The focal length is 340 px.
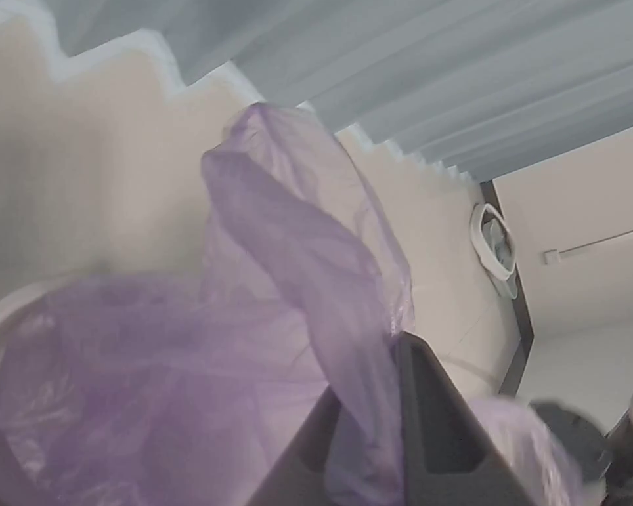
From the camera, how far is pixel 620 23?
44.1cm

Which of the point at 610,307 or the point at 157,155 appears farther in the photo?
the point at 610,307

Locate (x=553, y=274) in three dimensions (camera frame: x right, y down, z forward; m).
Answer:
(1.396, 0.196, 1.760)

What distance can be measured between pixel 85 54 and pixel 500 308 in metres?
1.938

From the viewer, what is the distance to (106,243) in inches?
17.49

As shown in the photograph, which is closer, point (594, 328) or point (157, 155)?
point (157, 155)

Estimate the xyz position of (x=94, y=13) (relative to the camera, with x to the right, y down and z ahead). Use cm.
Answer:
(-28.8, -26.4, 31.5)

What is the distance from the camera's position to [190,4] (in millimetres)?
415

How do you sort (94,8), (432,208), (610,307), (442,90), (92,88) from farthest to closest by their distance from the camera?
(610,307) > (432,208) > (442,90) > (92,88) > (94,8)

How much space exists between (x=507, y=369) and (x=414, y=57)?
5.374 feet

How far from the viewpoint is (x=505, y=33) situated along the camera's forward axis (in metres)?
0.485

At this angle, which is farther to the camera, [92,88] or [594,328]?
[594,328]

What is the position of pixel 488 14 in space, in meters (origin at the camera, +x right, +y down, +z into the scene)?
(0.304, -0.423, 0.455)

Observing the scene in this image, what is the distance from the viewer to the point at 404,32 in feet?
1.521

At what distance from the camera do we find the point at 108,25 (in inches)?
14.68

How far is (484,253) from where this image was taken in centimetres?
156.9

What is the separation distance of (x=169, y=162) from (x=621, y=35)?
1019mm

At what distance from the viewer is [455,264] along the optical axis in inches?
53.07

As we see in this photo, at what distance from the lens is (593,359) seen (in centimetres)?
137.1

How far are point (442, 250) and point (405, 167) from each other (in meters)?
0.369

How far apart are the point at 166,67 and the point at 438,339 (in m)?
1.086

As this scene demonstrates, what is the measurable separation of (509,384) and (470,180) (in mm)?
1103

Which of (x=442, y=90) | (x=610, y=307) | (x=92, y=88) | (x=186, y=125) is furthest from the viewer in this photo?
(x=610, y=307)
